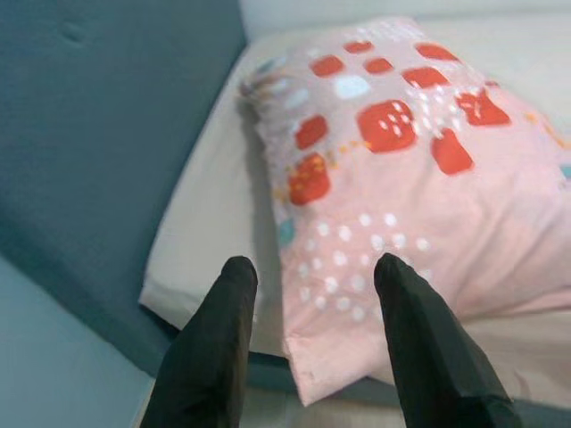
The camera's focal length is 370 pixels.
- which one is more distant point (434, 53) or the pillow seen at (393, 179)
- point (434, 53)
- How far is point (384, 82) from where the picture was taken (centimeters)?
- 47.6 centimeters
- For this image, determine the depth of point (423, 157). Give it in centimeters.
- 38.2 centimeters
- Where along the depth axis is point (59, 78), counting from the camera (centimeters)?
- 41.8 centimeters
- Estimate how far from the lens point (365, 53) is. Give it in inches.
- 21.2 inches
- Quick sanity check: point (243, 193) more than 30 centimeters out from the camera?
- yes
